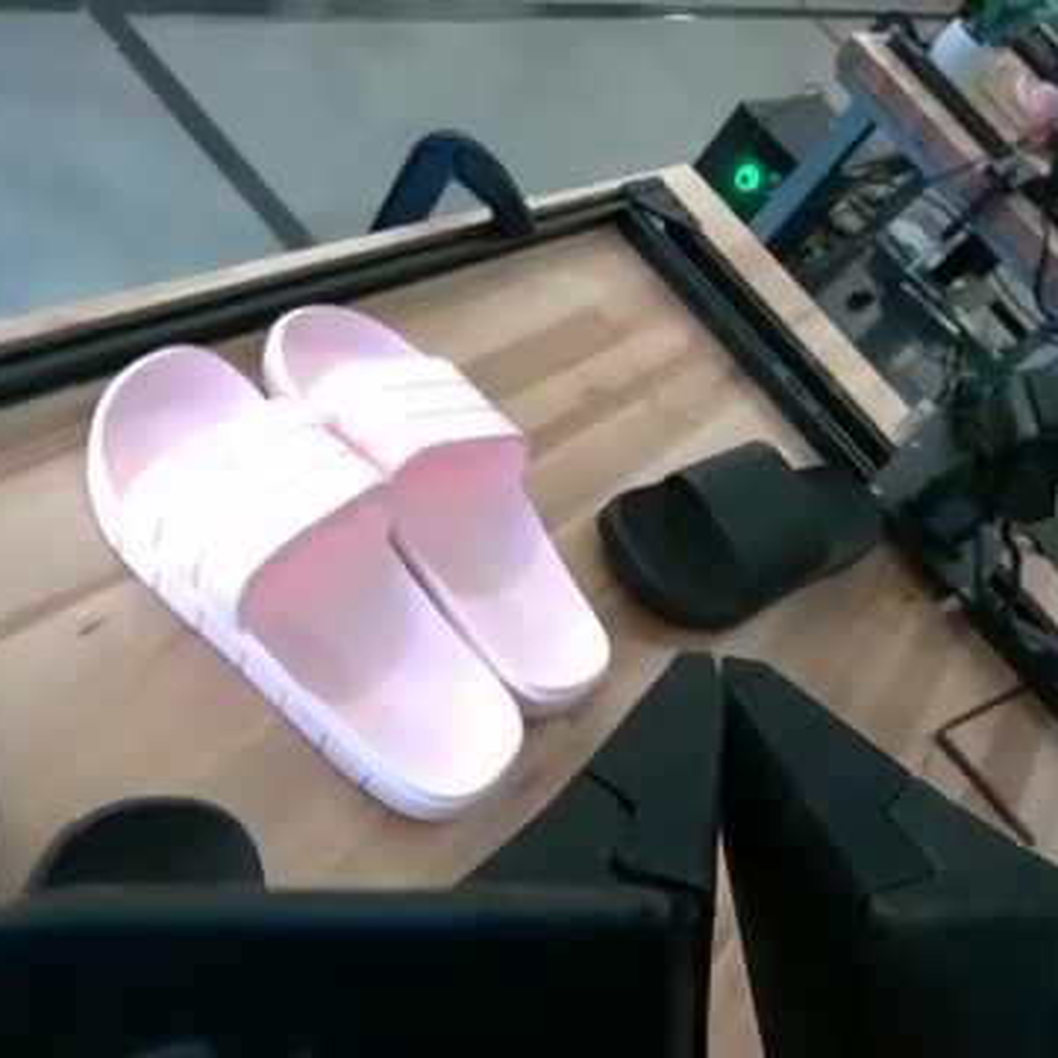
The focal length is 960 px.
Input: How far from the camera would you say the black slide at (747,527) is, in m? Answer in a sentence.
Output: The distance from the camera to the black slide at (747,527) is 0.582 m.
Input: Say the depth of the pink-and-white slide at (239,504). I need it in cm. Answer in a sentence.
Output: The pink-and-white slide at (239,504) lies at roughly 39.1 cm from the camera.
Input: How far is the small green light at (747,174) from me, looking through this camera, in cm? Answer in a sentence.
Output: Along the camera's viewing axis, the small green light at (747,174) is 228.0 cm out.
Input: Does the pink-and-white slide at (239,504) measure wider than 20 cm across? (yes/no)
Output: no
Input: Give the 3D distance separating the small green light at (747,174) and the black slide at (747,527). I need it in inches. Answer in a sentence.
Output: The small green light at (747,174) and the black slide at (747,527) sit about 75.4 in from each other.
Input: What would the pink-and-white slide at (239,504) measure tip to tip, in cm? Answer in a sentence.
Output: The longest measurement of the pink-and-white slide at (239,504) is around 24.1 cm.
